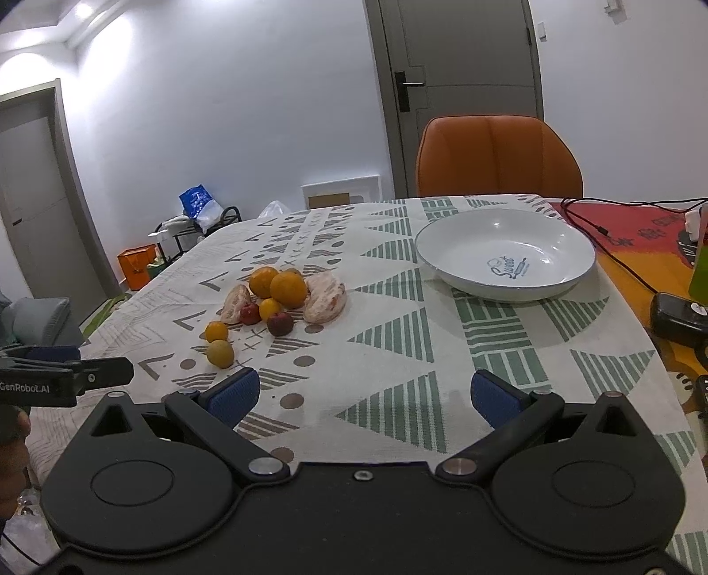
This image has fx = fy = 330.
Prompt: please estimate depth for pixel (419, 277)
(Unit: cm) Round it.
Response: 37 centimetres

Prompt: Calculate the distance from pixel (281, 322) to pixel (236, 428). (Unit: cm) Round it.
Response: 12 centimetres

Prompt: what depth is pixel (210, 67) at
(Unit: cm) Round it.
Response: 152 centimetres

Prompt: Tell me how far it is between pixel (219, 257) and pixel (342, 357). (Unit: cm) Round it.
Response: 37 centimetres

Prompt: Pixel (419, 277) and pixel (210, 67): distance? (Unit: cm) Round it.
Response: 206 centimetres

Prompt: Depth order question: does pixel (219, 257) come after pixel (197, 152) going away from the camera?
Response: No

